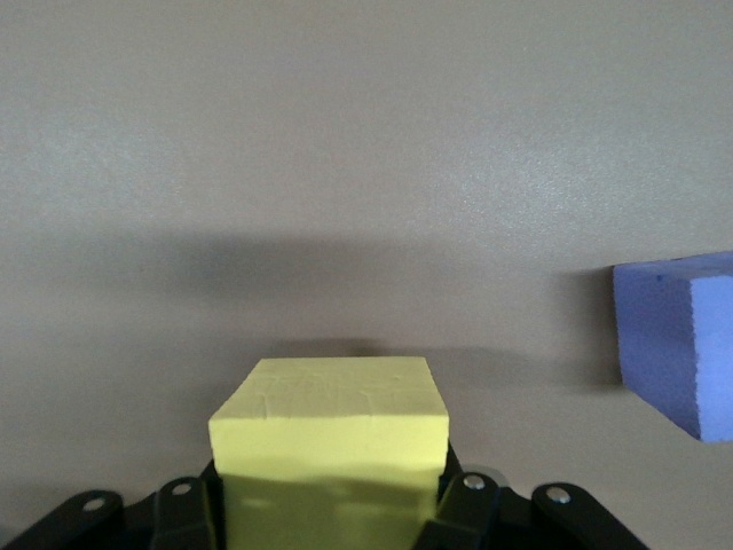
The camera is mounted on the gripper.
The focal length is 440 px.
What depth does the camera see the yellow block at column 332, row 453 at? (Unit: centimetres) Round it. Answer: 12 cm
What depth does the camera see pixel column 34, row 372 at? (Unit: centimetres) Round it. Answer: 23 cm
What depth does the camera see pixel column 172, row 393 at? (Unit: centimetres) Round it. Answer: 23 cm
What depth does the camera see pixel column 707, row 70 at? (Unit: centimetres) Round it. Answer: 19 cm
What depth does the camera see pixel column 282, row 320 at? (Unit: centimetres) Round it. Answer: 22 cm
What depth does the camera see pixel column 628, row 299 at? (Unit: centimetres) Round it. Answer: 19 cm
